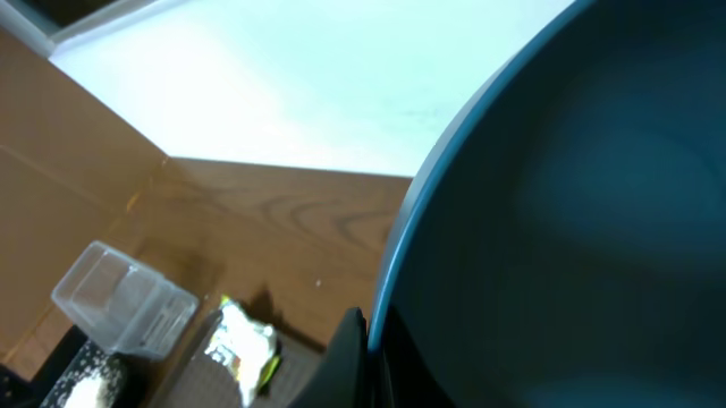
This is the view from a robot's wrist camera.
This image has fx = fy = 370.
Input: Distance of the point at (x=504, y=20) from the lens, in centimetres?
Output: 30.9
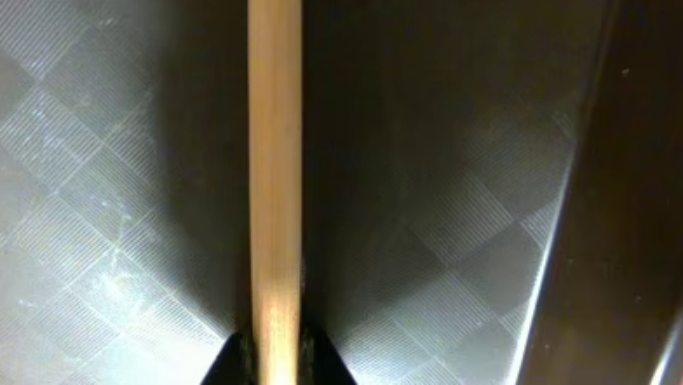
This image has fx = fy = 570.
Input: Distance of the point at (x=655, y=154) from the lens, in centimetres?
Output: 8.4
